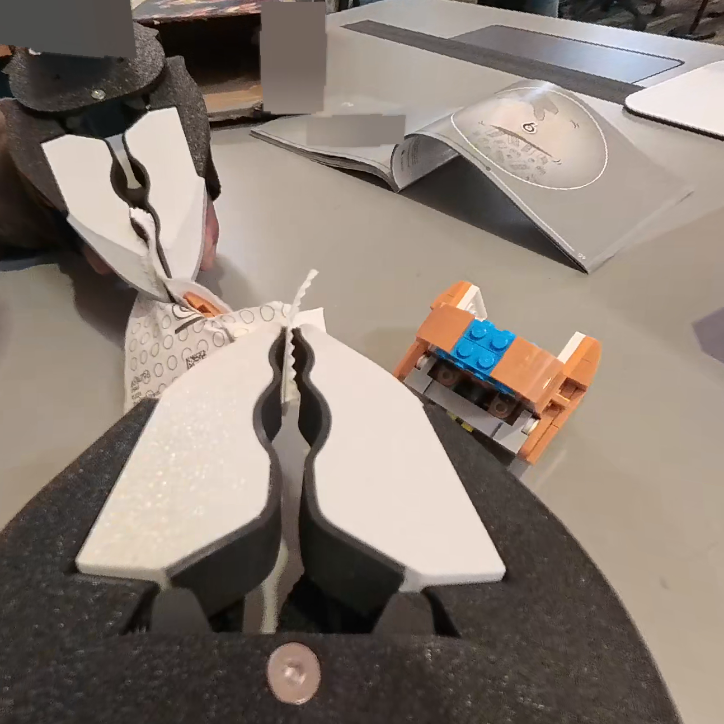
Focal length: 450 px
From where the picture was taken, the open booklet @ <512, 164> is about 30.3cm away.
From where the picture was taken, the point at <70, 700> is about 4.3cm away.
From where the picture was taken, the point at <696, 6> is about 359.6cm away.
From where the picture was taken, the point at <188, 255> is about 18.2cm away.
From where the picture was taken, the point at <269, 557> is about 7.6cm away.
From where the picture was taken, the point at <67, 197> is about 17.4cm away.
